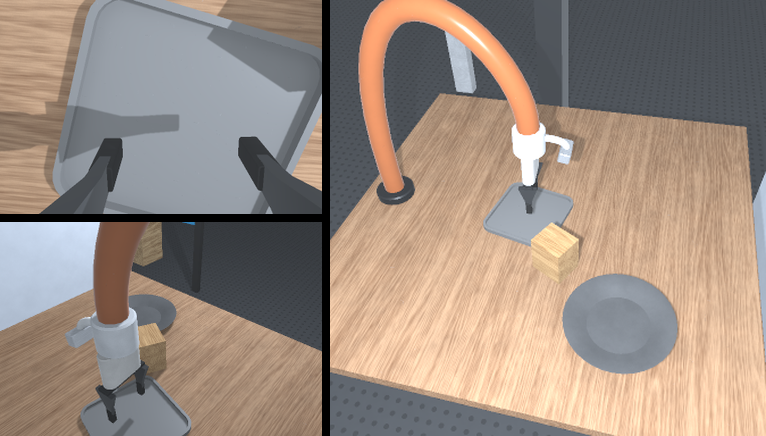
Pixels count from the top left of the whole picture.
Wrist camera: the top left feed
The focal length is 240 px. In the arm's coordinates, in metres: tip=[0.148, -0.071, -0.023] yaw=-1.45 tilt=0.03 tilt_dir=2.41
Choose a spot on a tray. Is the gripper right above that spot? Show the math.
Tray: pixel (187, 113)
Where the gripper would land: (177, 117)
Gap right in the picture ≈ 0.009 m
Gap up in the picture ≈ 0.004 m
Picture right, in the arm's axes = (cos(yaw), sin(yaw)) = (cos(-1.45), sin(-1.45)) = (0.121, -0.993)
Picture up, in the arm's axes = (-sin(yaw), cos(yaw)) = (0.993, 0.121)
Move = gap right * picture right + gap up * picture up = 0.009 * (0.121, -0.993) + 0.004 * (0.993, 0.121) = (0.005, -0.008) m
Goal = tip + move = (0.148, -0.071) + (0.005, -0.008) = (0.153, -0.079) m
Distance to move = sqrt(0.005^2 + (-0.008)^2) = 0.009 m
Lined up (within 0.02 m)? 0.009 < 0.02, so yes
